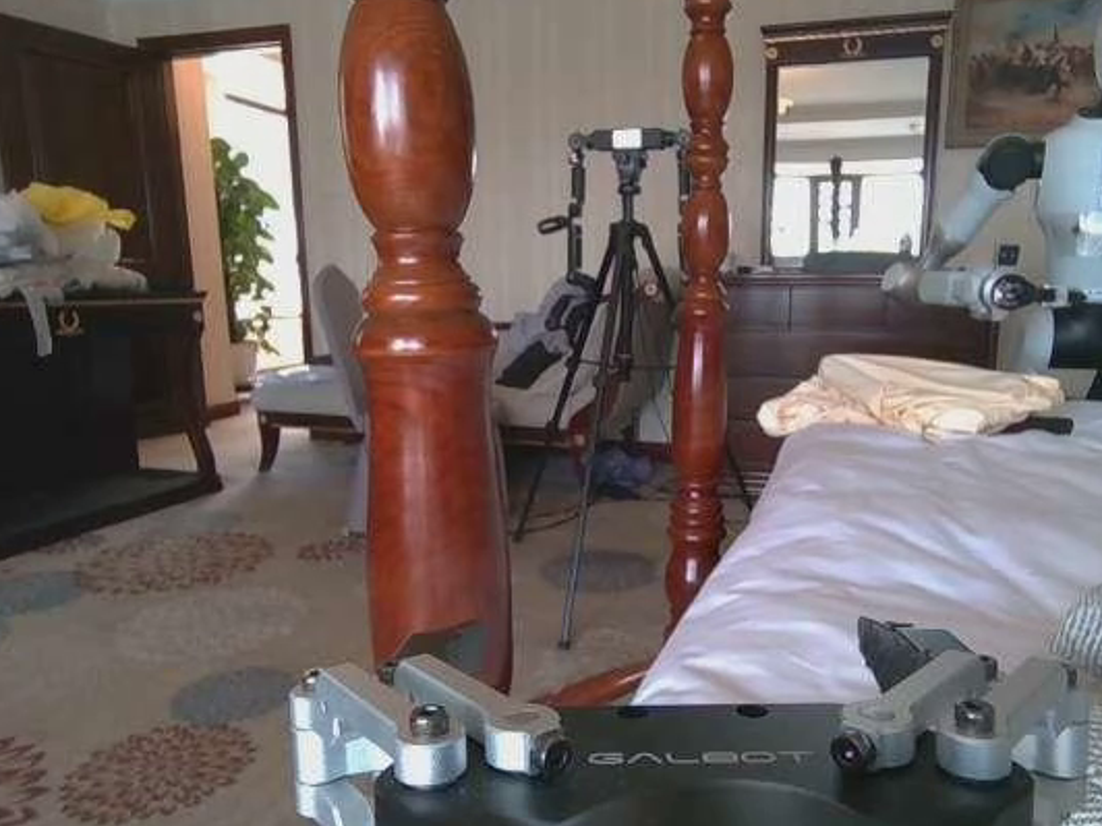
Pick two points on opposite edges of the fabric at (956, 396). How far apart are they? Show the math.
True size ≈ 47.0 cm
Endpoints: (786, 394), (1063, 398)
Size in the image = √((1063 − 786)² + (398 − 394)²) = 277 px
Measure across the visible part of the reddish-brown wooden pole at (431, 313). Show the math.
True size ≈ 6.9 cm
Endpoints: (366, 317), (480, 311)
Size in the image = √((480 − 366)² + (317 − 311)²) = 114 px
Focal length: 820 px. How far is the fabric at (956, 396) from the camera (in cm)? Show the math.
Distance = focal length × true size / size in the image = 820 × 47.0 / 277 = 139.1 cm
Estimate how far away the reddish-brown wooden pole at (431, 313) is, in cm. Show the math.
Distance = focal length × true size / size in the image = 820 × 6.9 / 114 = 49.6 cm
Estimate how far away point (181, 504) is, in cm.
312.3
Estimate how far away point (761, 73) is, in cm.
342.7
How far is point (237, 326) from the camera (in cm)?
525.1
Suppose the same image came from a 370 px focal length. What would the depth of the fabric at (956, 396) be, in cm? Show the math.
Distance = focal length × true size / size in the image = 370 × 47.0 / 277 = 62.8 cm
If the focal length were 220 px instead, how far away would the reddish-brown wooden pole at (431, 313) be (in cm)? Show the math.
Distance = focal length × true size / size in the image = 220 × 6.9 / 114 = 13.3 cm
